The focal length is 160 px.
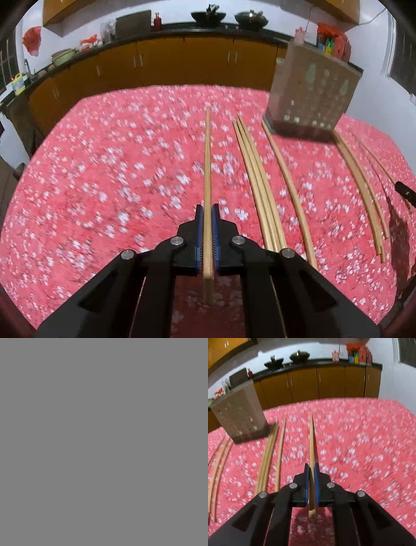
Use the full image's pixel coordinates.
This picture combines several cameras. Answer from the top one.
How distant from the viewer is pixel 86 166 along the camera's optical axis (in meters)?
0.171

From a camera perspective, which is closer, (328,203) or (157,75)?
(328,203)

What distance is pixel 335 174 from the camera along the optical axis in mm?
180

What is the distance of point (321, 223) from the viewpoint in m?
0.134

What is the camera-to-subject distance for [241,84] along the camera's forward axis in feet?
4.038

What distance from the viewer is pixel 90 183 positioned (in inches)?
6.09

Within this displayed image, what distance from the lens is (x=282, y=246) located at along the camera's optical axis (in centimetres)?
11.8

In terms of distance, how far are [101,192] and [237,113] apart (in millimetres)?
233

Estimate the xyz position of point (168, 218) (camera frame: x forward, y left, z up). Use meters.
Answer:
(0.139, 0.036, -0.045)

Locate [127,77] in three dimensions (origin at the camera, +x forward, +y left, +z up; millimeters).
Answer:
(1089, 689, 781)

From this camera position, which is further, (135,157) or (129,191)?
(135,157)

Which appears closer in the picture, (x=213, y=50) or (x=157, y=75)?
(x=213, y=50)

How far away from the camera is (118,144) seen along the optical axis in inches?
7.82

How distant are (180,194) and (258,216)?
0.256ft

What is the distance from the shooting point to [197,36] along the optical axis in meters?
0.892

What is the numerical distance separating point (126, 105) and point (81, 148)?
130 mm

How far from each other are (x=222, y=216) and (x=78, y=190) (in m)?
0.170

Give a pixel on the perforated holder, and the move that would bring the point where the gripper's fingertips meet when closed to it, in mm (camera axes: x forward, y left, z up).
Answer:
(312, 88), offset (30, -140, 142)
